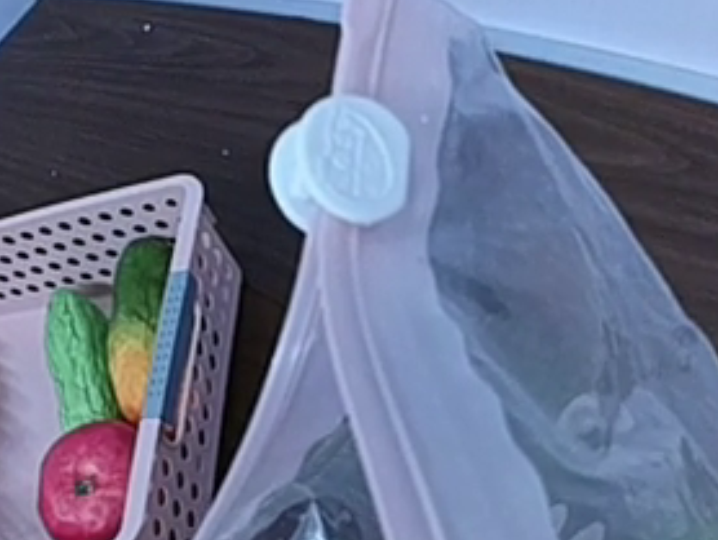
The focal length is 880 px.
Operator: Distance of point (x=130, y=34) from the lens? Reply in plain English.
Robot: I'd estimate 28.8 inches.
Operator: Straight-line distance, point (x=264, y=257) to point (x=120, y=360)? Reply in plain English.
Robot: Best guess: 4.6 inches.
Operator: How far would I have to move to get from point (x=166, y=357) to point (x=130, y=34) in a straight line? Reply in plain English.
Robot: It comes to 16.7 inches.
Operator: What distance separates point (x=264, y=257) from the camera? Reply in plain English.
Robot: Looks like 20.8 inches.
